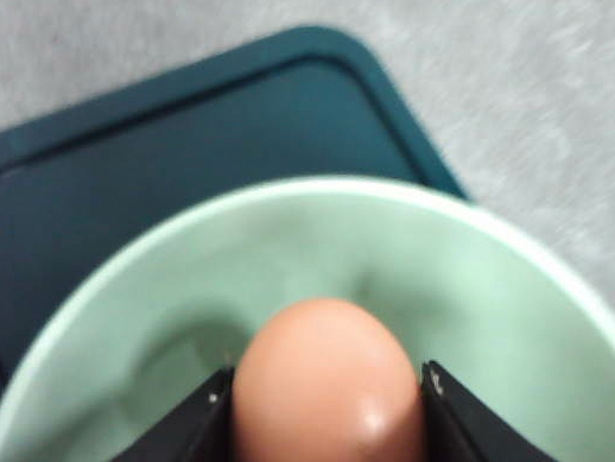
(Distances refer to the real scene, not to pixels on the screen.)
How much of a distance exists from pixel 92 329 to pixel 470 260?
0.086 m

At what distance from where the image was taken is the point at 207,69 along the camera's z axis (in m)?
0.193

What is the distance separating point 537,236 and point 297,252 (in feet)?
0.326

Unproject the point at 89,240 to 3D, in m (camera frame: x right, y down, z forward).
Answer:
(-0.068, 0.003, 0.173)

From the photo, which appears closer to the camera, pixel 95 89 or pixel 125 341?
pixel 125 341

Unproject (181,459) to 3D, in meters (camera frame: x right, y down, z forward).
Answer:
(-0.020, 0.036, 0.086)

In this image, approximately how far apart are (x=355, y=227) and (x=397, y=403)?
0.045 m

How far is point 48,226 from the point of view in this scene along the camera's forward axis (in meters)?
0.173

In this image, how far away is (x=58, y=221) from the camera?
0.571 feet

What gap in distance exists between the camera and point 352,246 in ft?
0.451

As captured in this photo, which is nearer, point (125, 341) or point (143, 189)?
point (125, 341)

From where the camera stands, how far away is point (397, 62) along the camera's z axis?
0.211m

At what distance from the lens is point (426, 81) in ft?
0.686

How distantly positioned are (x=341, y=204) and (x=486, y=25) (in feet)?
0.457

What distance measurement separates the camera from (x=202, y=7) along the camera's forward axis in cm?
21.2

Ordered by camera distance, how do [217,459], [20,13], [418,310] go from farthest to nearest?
[20,13]
[418,310]
[217,459]

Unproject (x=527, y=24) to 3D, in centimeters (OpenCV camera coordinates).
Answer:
(9.1, -8.6, 22.4)

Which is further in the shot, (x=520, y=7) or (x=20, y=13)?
(x=520, y=7)

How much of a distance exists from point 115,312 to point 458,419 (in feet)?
0.243

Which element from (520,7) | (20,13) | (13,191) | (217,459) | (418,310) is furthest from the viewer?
(520,7)

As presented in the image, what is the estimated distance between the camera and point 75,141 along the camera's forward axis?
0.182 m

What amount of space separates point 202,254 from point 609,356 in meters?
0.094

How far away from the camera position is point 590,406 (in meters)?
0.122
